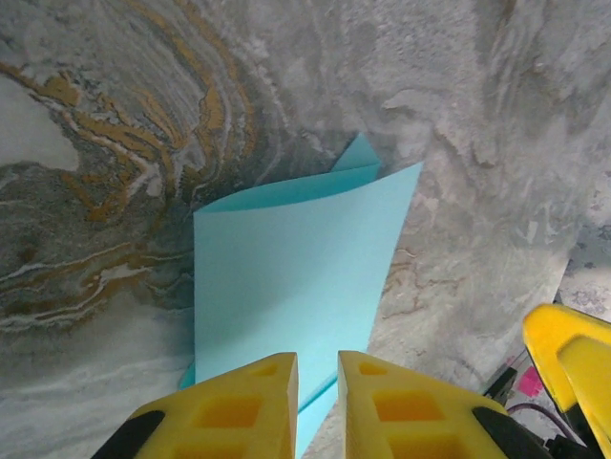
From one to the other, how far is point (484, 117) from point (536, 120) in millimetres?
79

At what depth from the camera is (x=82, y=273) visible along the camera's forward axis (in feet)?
0.272

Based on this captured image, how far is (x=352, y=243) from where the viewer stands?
13.5cm

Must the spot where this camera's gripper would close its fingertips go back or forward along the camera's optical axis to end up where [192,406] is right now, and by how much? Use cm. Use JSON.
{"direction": "back", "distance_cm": 2.8}

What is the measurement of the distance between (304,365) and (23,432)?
9.0cm

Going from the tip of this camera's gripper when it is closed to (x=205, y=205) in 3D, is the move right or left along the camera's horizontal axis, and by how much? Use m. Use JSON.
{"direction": "left", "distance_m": 0.029}

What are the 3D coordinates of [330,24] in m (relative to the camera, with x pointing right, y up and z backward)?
(0.006, 0.059, -0.106)

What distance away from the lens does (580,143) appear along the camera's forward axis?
0.344 meters

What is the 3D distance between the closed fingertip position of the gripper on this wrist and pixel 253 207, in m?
0.045

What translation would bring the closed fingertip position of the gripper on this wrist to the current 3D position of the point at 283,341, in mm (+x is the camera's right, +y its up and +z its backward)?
(-11, -4, -39)

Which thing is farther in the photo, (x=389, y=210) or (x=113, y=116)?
(x=389, y=210)

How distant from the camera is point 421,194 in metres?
0.174

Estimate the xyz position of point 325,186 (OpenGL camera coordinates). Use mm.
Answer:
(5, 14, -122)

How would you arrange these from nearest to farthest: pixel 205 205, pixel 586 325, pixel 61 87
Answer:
pixel 61 87 → pixel 205 205 → pixel 586 325

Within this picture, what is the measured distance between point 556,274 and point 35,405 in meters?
0.550

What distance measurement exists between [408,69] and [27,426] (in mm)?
154

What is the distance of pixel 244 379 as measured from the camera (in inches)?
2.93

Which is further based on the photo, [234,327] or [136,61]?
[234,327]

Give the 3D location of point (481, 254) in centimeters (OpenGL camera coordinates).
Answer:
(11.9, -1.7, -25.9)

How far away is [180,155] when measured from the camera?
0.293 ft

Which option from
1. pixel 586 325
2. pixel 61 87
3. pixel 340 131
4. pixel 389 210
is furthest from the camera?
pixel 586 325

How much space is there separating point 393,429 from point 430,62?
0.133 m

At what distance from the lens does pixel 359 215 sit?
131 mm

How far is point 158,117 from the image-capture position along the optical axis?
0.272 feet

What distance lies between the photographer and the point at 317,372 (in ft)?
0.518

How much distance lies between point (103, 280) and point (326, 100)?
0.079 m

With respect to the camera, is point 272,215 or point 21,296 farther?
point 272,215
